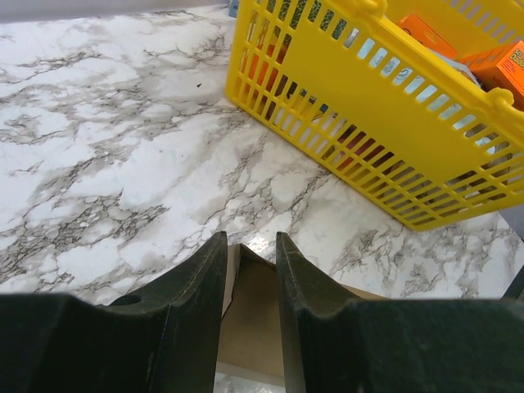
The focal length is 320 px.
the yellow basket at (328, 71) range from camera: 36.4 centimetres
end effector lateral offset to the yellow basket at (328, 71): right 8.0 centimetres
